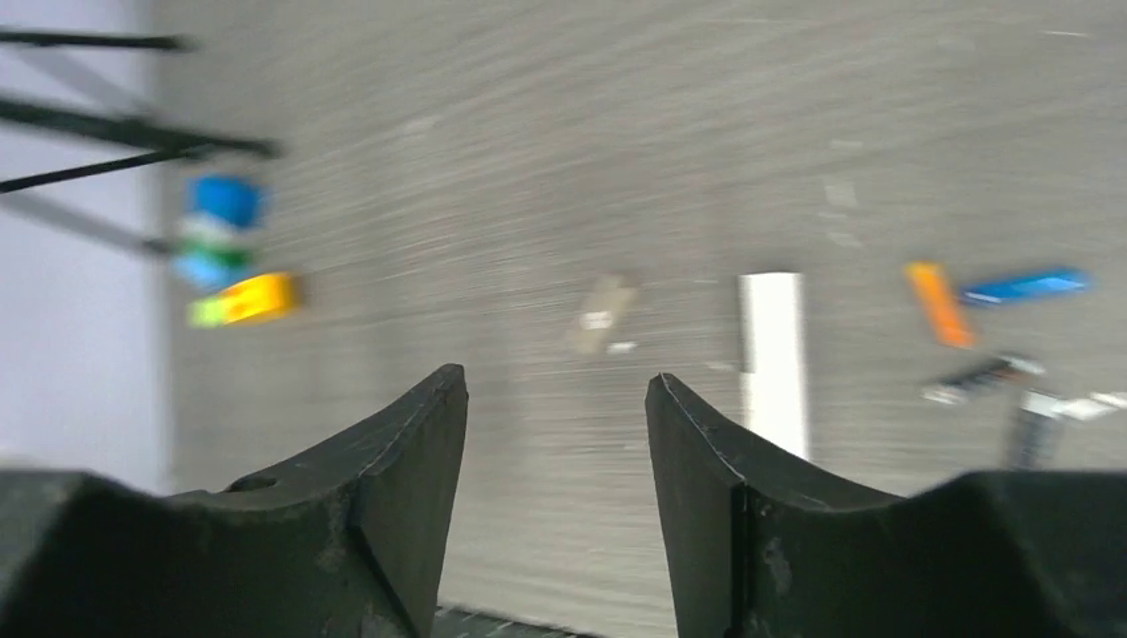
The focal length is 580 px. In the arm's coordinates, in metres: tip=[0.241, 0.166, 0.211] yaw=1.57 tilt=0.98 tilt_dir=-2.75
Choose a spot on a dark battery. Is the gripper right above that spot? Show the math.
Dark battery: pixel (1008, 368)
Going straight down, the gripper lands at: (738, 348)
Offset right in the picture ≈ 0.126 m
Offset up in the picture ≈ -0.005 m
Picture right, in the arm's axes = (cos(yaw), sin(yaw)) = (cos(1.57), sin(1.57)) = (0.001, 1.000)
Picture up, in the arm's axes = (-sin(yaw), cos(yaw)) = (-1.000, 0.001)
Move = offset right × picture right + offset up × picture up = 0.126 × (0.001, 1.000) + (-0.005) × (-1.000, 0.001) = (0.005, 0.126) m
New position = tip + move = (0.241, 0.166) + (0.005, 0.126) = (0.246, 0.292) m
Length of the move = √(0.005² + 0.126²) = 0.126 m
Lined up (within 0.02 m)? 0.126 ≥ 0.02, so no
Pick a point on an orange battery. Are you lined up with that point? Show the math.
Orange battery: pixel (925, 271)
Going straight down, the gripper lands at: (738, 348)
Offset right in the picture ≈ 0.092 m
Offset up in the picture ≈ 0.041 m
Picture right, in the arm's axes = (cos(yaw), sin(yaw)) = (cos(1.57), sin(1.57)) = (0.001, 1.000)
Picture up, in the arm's axes = (-sin(yaw), cos(yaw)) = (-1.000, 0.001)
Move = offset right × picture right + offset up × picture up = 0.092 × (0.001, 1.000) + 0.041 × (-1.000, 0.001) = (-0.041, 0.092) m
New position = tip + move = (0.241, 0.166) + (-0.041, 0.092) = (0.200, 0.258) m
Length of the move = √((-0.041)² + 0.092²) = 0.101 m
Lined up (within 0.02 m)? 0.101 ≥ 0.02, so no
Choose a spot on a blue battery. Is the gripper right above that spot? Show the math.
Blue battery: pixel (1054, 282)
Going straight down, the gripper lands at: (738, 348)
Offset right in the picture ≈ 0.142 m
Offset up in the picture ≈ 0.035 m
Picture right, in the arm's axes = (cos(yaw), sin(yaw)) = (cos(1.57), sin(1.57)) = (0.001, 1.000)
Picture up, in the arm's axes = (-sin(yaw), cos(yaw)) = (-1.000, 0.001)
Move = offset right × picture right + offset up × picture up = 0.142 × (0.001, 1.000) + 0.035 × (-1.000, 0.001) = (-0.035, 0.142) m
New position = tip + move = (0.241, 0.166) + (-0.035, 0.142) = (0.206, 0.308) m
Length of the move = √((-0.035)² + 0.142²) = 0.146 m
Lined up (within 0.02 m)? 0.146 ≥ 0.02, so no
